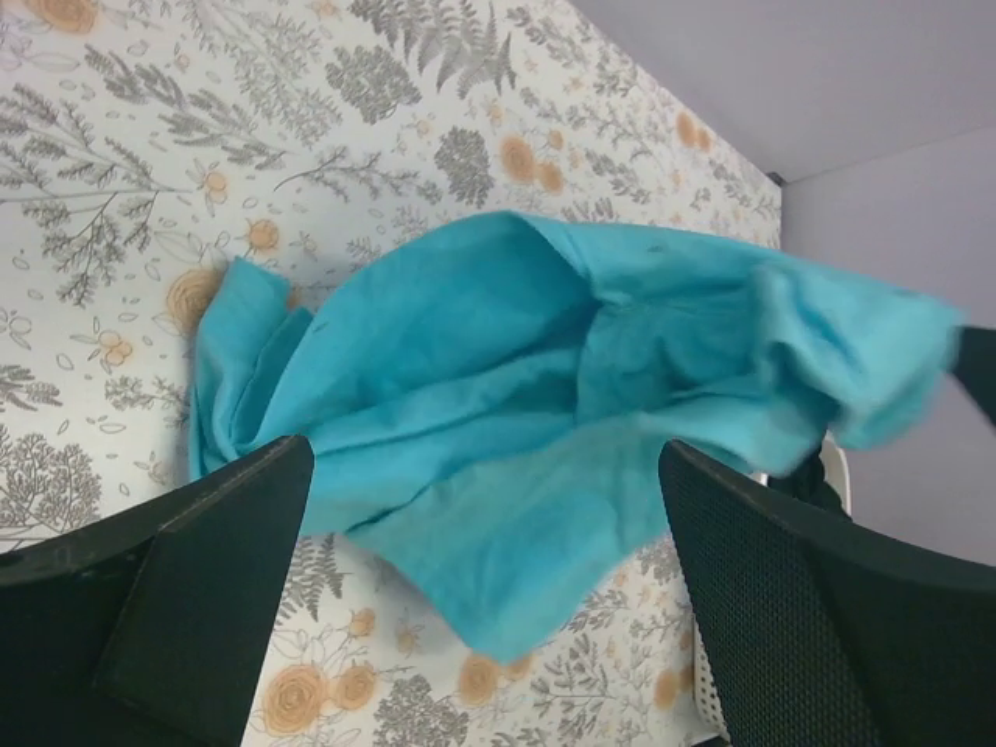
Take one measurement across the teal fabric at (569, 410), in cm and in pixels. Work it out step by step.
True size ≈ 22.5 cm
Edge pixels: (548, 634), (588, 225)
Size in the image = √((588 − 548)² + (634 − 225)²) = 411 px
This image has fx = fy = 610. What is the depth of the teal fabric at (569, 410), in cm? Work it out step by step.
Depth = focal length × true size ÷ size in the image = 610 × 22.5 ÷ 411 = 33.4 cm
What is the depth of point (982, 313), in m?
0.698
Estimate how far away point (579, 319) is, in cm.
35.0
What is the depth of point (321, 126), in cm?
39.3
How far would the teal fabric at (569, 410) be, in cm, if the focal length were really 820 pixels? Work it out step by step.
Depth = focal length × true size ÷ size in the image = 820 × 22.5 ÷ 411 = 44.9 cm
